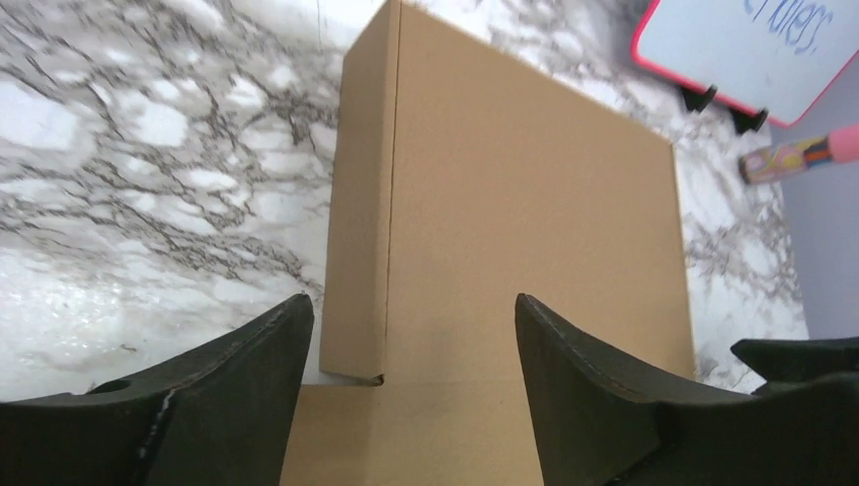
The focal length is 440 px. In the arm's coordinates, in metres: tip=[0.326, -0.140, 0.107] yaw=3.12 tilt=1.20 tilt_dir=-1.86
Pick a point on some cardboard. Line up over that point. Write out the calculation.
Cardboard: pixel (505, 191)
Going straight down, the gripper lands at: (356, 314)
Offset right in the picture ~ 0.077 m
Offset up in the picture ~ 0.068 m
Picture right, in the arm's axes = (cos(yaw), sin(yaw)) = (cos(3.12), sin(3.12)) = (-1.000, 0.022)
Picture up, in the arm's axes = (-sin(yaw), cos(yaw)) = (-0.022, -1.000)
Move = offset right * picture right + offset up * picture up = 0.077 * (-1.000, 0.022) + 0.068 * (-0.022, -1.000) = (-0.078, -0.066) m
New position = tip + move = (0.326, -0.140) + (-0.078, -0.066) = (0.248, -0.206) m
Distance to move = sqrt((-0.078)**2 + (-0.066)**2) = 0.102 m
Lined up already (within 0.02 m)? 0.102 >= 0.02, so no
